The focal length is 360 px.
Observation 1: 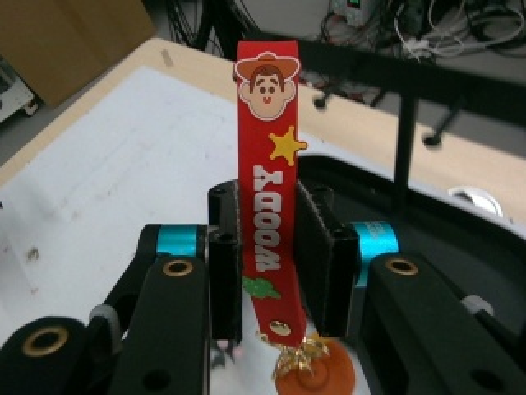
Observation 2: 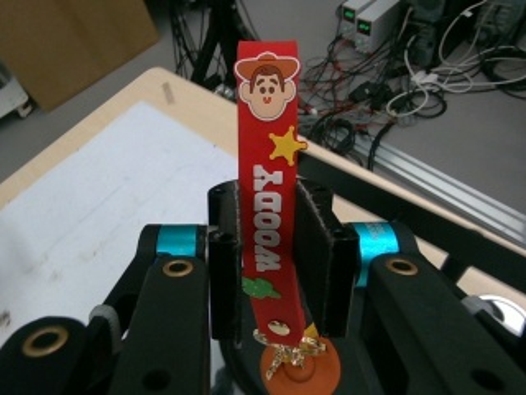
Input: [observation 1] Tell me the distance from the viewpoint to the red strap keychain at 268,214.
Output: 0.100m
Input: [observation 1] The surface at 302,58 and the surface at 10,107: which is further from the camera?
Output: the surface at 10,107
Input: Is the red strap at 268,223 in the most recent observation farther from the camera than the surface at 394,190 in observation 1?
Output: no
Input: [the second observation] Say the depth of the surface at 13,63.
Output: 1.484m
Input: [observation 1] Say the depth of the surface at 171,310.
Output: 0.056m
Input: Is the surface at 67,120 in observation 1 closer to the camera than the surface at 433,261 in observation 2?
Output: no
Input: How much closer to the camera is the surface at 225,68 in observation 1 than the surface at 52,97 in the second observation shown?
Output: 1.097m
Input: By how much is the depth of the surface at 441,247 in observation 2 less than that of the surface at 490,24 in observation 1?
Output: 1.208m
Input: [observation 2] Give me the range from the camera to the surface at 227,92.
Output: 1.487m
